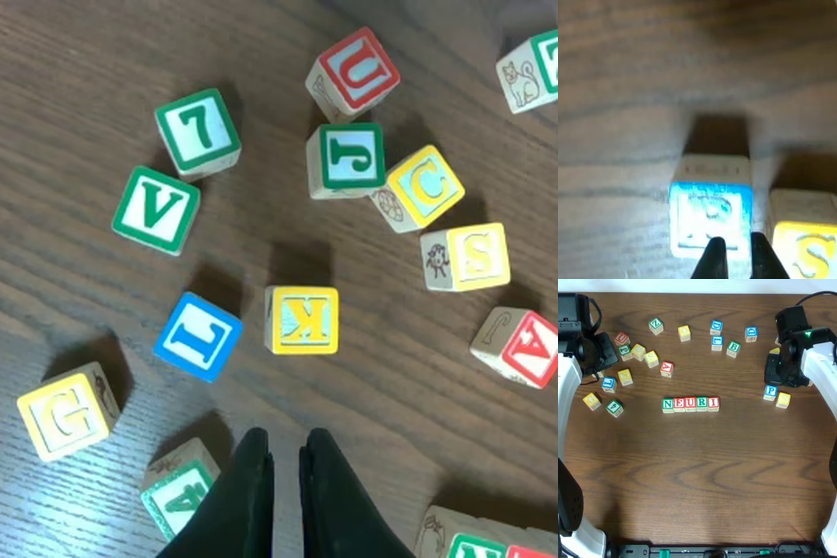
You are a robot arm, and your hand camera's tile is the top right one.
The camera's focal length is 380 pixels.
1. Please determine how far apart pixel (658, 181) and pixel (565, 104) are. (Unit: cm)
5.1 cm
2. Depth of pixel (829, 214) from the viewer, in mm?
145 mm
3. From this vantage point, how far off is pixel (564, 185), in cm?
17.5 cm
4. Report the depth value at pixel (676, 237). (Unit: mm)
142 mm
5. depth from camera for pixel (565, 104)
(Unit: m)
0.165 m
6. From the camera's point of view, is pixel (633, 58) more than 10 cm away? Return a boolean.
true
